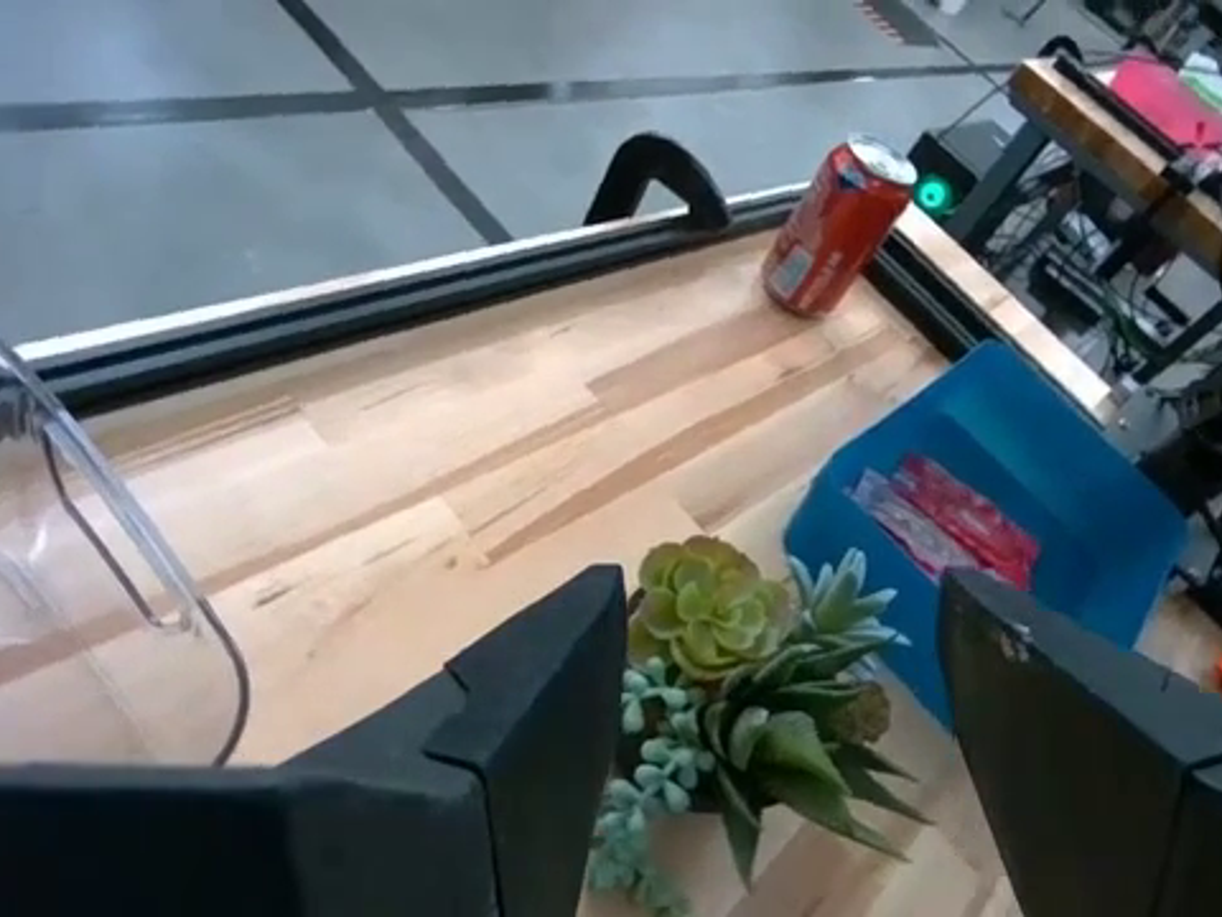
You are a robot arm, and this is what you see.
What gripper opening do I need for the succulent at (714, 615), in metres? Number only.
0.057
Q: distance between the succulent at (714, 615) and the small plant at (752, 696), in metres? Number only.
0.037
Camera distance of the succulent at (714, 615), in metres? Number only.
0.319
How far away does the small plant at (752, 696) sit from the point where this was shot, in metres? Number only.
0.296
